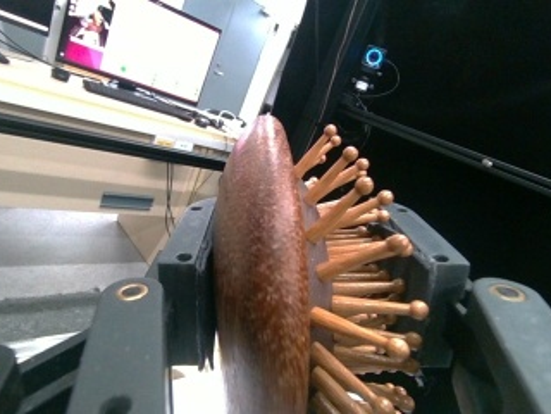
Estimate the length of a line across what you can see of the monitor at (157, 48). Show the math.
Physical size ~ 58.8 cm
Opposite edges: (66, 20), (209, 64)
Apparent size = sqrt((209 - 66)**2 + (64 - 20)**2) = 150 px
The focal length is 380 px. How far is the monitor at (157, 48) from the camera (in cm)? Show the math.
Distance from the camera = focal length * physical size / apparent size = 380 * 58.8 / 150 = 149.0 cm
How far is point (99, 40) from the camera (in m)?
1.45
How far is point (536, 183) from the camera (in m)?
0.98
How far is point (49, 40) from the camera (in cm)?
138.2
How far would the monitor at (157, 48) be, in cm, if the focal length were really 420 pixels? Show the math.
Distance from the camera = focal length * physical size / apparent size = 420 * 58.8 / 150 = 164.6 cm
